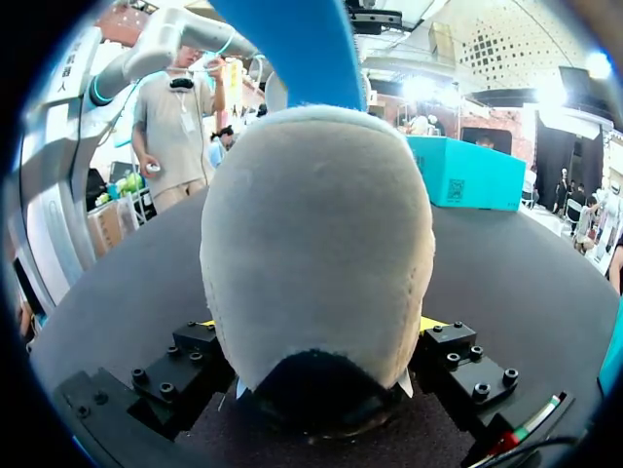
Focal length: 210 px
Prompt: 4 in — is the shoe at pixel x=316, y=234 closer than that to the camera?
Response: yes

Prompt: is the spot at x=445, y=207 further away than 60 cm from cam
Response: no

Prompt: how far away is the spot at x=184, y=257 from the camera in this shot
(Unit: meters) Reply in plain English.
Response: From where the picture was taken, the spot at x=184, y=257 is about 0.212 m away.

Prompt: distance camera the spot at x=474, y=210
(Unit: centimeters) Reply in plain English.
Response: The spot at x=474, y=210 sits 35.5 cm from the camera.

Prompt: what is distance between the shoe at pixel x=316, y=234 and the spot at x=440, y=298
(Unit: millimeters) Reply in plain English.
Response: The direct distance between the shoe at pixel x=316, y=234 and the spot at x=440, y=298 works out to 150 mm.

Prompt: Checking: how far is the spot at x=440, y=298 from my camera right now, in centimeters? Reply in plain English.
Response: The camera is separated from the spot at x=440, y=298 by 14.9 cm.

